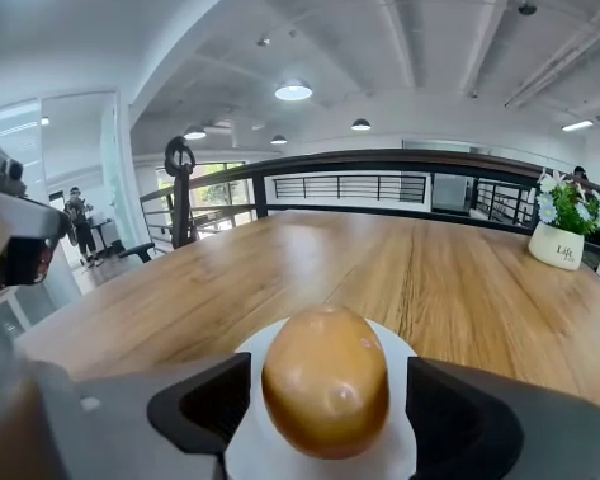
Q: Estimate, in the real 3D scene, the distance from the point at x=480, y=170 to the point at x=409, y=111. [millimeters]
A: 5711
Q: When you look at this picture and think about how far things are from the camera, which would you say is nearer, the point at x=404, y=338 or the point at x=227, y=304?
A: point at x=404, y=338
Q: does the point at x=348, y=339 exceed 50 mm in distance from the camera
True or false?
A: true
